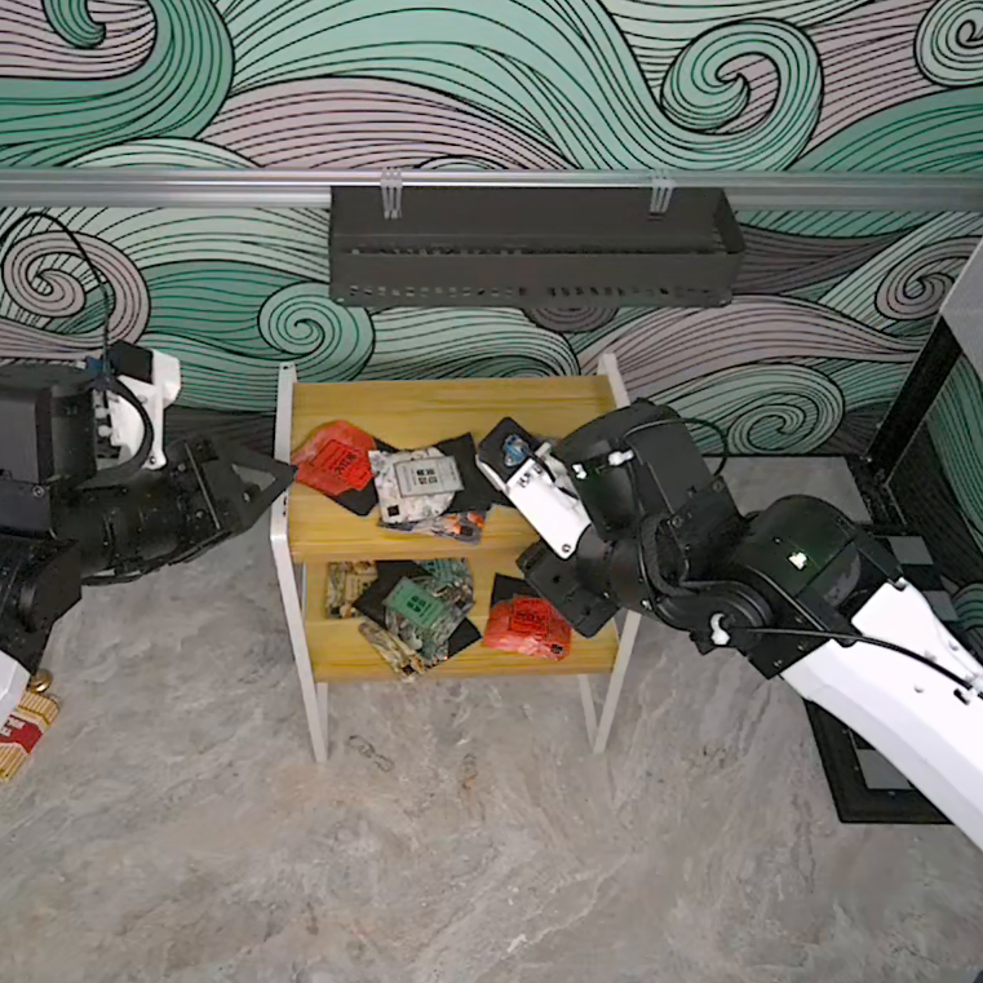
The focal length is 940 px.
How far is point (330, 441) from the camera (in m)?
0.778
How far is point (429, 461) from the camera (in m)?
0.756
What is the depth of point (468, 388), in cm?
81.3
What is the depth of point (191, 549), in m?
0.603
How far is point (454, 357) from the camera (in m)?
1.167
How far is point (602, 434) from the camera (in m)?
0.508
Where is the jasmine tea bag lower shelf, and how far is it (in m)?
(416, 615), 0.865 m
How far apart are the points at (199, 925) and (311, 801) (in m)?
0.156
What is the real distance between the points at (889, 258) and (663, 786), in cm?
64.4
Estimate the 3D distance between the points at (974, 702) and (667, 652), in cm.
61.9
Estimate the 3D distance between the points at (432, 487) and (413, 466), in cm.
2.5
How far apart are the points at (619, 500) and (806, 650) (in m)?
0.121
